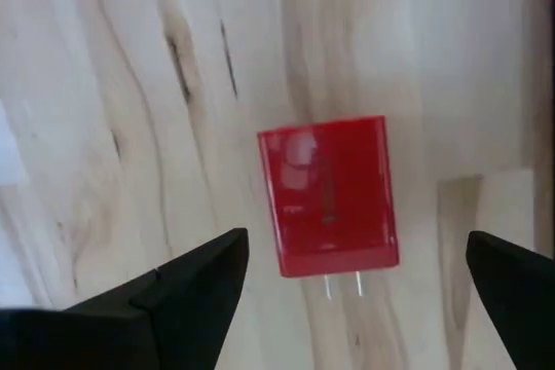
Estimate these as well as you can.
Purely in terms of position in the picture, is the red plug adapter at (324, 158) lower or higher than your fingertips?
The red plug adapter at (324, 158) is higher in the picture.
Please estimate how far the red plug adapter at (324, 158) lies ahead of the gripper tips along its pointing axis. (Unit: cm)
Only counting the approach direction, the red plug adapter is forward of the fingertip plane by 1.3 cm.
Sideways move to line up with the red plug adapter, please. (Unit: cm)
Lining my fingers up with the red plug adapter takes a sideways move of 1.2 cm left.
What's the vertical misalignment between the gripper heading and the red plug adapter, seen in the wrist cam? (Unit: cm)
Aligning the fingers with the red plug adapter, as seen in the wrist camera, takes a vertical move of 2.5 cm up.
